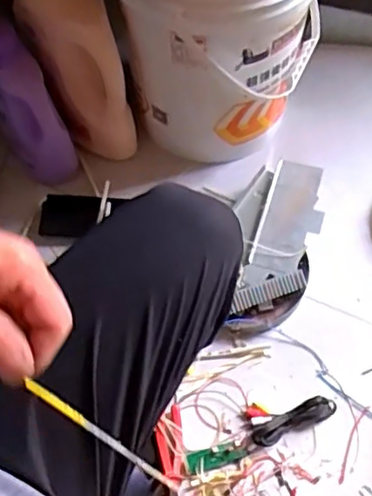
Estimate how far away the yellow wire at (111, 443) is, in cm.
36.7
